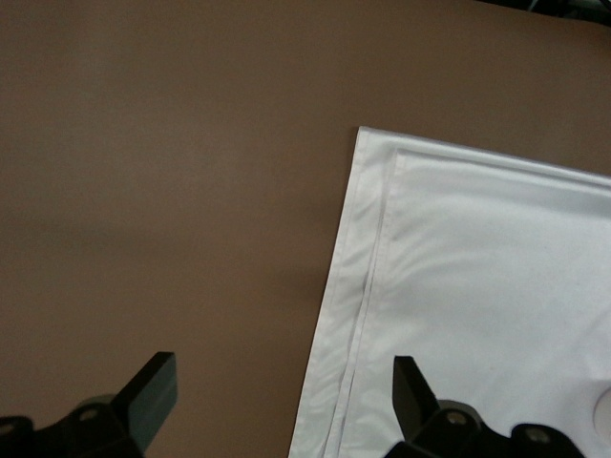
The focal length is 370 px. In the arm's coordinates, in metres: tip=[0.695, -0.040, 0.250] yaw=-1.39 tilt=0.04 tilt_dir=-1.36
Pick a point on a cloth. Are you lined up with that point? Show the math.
Cloth: at (472, 262)
Spot straight below the gripper: (291, 269)
Offset right in the image: about 0.207 m
Offset up in the image: about 0.002 m
Image right, in the arm's axes = (cos(yaw), sin(yaw)) = (cos(-1.39), sin(-1.39)) = (0.180, -0.984)
Image up, in the arm's axes = (-sin(yaw), cos(yaw)) = (0.984, 0.180)
Move = offset right * image right + offset up * image up = 0.207 * (0.180, -0.984) + 0.002 * (0.984, 0.180) = (0.039, -0.203) m
Goal = tip + move = (0.695, -0.040) + (0.039, -0.203) = (0.734, -0.243) m
Distance to move = sqrt(0.039^2 + (-0.203)^2) = 0.207 m
Lined up (within 0.02 m)? 0.207 >= 0.02, so no
